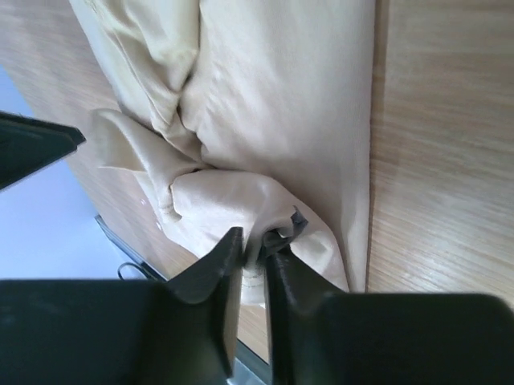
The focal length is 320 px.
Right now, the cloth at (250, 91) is 6.7 centimetres from the gripper tips.
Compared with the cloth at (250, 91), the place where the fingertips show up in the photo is lower.
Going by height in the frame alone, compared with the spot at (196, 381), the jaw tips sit higher.
